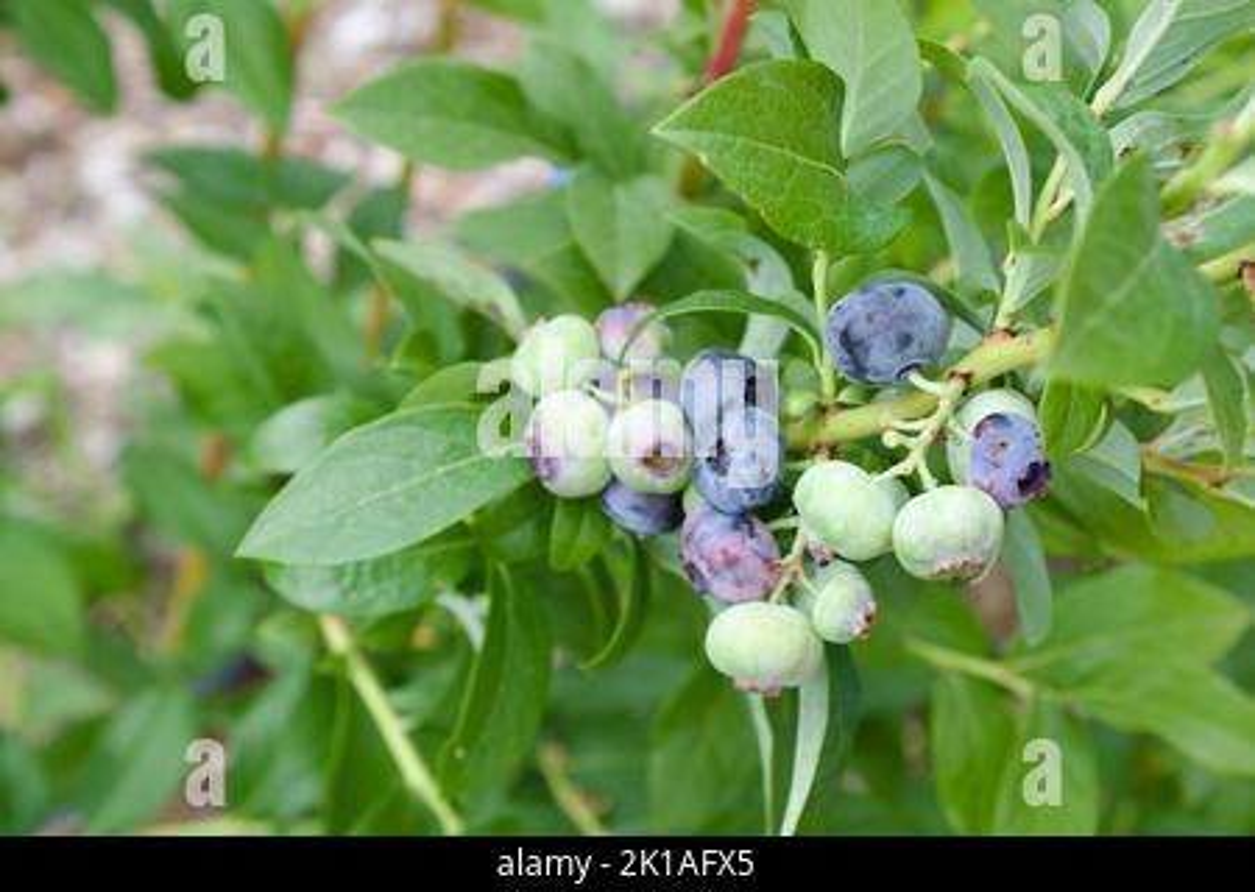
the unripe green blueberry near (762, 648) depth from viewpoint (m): 0.298
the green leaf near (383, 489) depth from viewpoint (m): 0.316
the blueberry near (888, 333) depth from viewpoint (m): 0.299
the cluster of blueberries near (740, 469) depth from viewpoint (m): 0.302
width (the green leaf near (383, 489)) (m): 0.015
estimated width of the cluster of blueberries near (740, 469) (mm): 54
